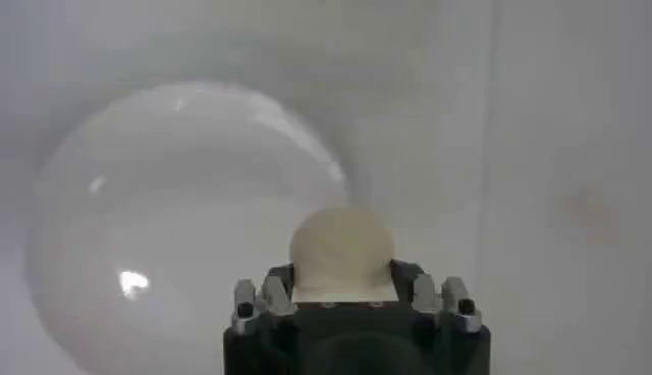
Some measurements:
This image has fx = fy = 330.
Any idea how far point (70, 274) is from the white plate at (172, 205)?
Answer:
10.8cm
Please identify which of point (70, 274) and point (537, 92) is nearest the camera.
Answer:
point (70, 274)
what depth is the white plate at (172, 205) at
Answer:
33.7cm
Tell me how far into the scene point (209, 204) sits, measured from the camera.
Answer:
34.9cm
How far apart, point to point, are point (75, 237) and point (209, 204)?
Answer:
12.2cm
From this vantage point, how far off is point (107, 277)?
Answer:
31.9cm
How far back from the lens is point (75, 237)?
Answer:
30.7cm
